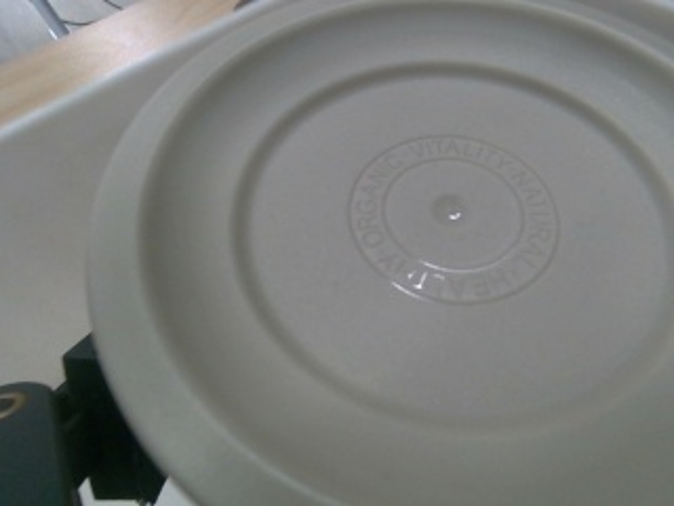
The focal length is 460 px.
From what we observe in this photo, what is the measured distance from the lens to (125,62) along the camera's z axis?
293mm

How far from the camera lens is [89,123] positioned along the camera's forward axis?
266 mm

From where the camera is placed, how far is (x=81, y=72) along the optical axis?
293mm

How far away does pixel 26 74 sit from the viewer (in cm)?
30.0

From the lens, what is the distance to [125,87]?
27.7 cm

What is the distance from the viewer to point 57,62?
30.3 cm

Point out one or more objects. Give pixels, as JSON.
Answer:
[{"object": "pale grey round plastic lid", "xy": [449, 254]}]
